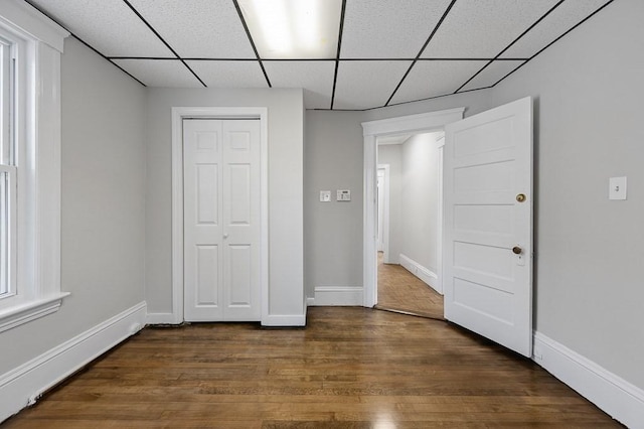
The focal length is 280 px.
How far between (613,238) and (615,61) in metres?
1.01

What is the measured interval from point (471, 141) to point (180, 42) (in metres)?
2.51

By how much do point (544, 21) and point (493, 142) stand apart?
88 cm

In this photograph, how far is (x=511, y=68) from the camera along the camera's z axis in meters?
2.40

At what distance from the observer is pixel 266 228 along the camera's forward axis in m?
2.79

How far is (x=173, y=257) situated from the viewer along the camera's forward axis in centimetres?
280

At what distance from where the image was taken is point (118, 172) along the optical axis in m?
2.41

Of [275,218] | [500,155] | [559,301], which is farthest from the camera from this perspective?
[275,218]

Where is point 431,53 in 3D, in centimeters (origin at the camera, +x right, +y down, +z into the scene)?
(83, -121, 214)

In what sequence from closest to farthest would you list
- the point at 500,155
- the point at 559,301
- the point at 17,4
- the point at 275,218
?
the point at 17,4 < the point at 559,301 < the point at 500,155 < the point at 275,218

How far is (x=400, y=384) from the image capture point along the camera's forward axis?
1.90 metres

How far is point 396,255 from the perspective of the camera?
6031 mm

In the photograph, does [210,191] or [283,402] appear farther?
[210,191]

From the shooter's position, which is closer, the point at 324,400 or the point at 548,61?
the point at 324,400

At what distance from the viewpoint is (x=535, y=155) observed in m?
2.24

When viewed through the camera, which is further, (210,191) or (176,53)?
(210,191)

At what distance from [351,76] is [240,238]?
1.86m

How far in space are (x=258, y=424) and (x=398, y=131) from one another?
9.71ft

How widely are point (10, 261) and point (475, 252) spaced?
3.38m

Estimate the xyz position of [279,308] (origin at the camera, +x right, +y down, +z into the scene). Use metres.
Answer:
(-0.43, 0.94, 2.81)

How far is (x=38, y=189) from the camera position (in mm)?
1749

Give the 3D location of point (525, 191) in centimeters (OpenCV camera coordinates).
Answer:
(158, -18, 219)

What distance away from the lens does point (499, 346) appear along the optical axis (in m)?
2.42
